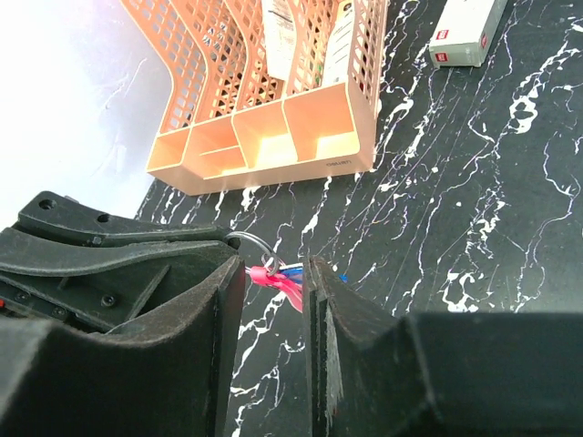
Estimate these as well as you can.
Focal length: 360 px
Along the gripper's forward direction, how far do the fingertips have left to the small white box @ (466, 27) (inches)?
Around 13 in to go.

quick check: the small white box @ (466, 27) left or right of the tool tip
right

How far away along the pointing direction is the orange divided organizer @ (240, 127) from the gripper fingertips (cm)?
Approximately 31 cm.

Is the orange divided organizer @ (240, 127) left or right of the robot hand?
I'm going with left.

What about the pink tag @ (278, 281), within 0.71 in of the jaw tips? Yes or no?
no

